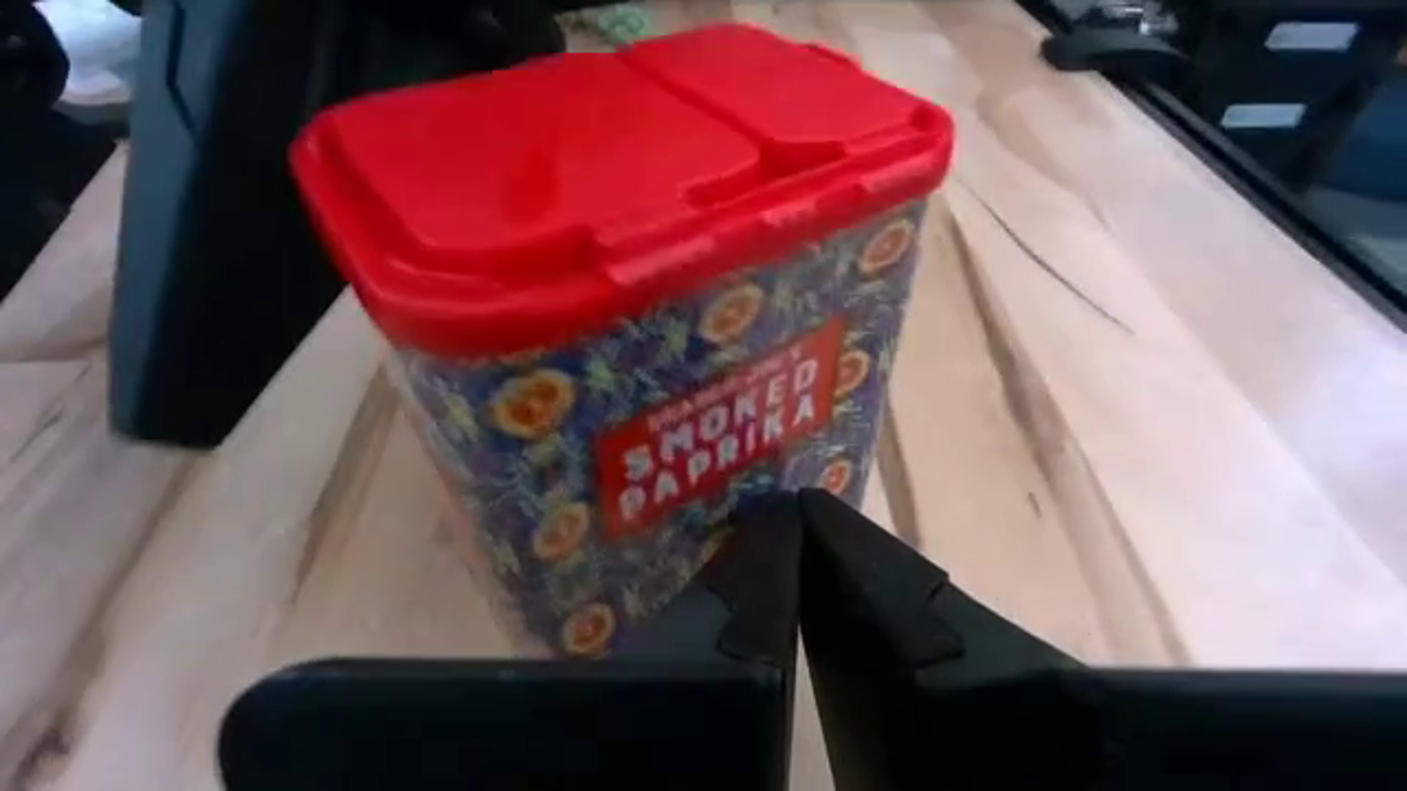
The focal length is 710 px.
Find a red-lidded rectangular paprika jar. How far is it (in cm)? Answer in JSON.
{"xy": [638, 330], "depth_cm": 7.1}
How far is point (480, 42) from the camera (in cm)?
11.5
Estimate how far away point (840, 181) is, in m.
0.076
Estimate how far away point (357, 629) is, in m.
0.127
